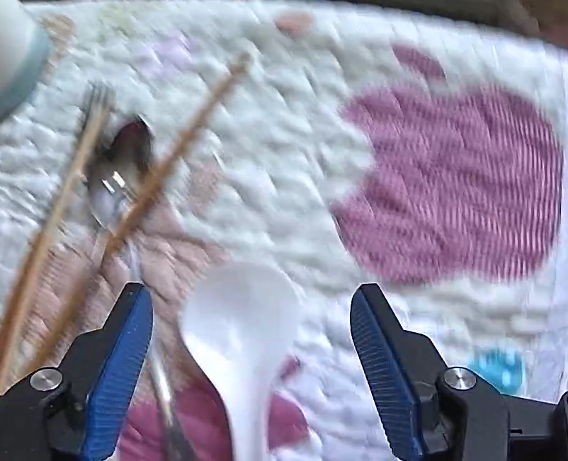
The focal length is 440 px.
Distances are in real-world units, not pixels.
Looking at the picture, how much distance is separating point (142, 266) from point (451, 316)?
0.150 m

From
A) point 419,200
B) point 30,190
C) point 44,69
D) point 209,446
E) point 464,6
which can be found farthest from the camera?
point 464,6

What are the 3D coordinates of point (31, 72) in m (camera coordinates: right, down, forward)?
(-0.177, -0.108, 0.256)

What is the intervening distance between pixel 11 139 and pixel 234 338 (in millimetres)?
204

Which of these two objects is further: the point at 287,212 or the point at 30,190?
the point at 30,190

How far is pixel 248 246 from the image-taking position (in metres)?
0.210

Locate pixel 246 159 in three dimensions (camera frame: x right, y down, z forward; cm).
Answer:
(-2.0, -3.7, 22.5)

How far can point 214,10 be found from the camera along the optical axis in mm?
258

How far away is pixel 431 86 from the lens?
0.726 ft

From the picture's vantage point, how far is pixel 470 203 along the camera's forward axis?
202 millimetres

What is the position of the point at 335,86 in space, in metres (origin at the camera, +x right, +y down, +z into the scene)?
(0.029, -0.078, 0.230)

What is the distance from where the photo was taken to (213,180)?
0.223 meters

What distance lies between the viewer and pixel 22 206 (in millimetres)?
231

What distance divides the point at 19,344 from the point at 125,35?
211 millimetres

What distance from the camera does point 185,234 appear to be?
8.46 inches

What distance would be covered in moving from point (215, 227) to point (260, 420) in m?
0.095

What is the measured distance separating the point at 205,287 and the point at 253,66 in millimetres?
131

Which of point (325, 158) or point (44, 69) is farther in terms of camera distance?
point (44, 69)

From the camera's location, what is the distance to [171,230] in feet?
0.710

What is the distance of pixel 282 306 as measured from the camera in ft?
0.636

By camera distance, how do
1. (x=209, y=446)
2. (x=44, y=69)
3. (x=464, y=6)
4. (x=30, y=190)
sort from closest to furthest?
1. (x=209, y=446)
2. (x=30, y=190)
3. (x=44, y=69)
4. (x=464, y=6)

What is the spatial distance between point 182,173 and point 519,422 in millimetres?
196

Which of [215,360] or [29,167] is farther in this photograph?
[29,167]
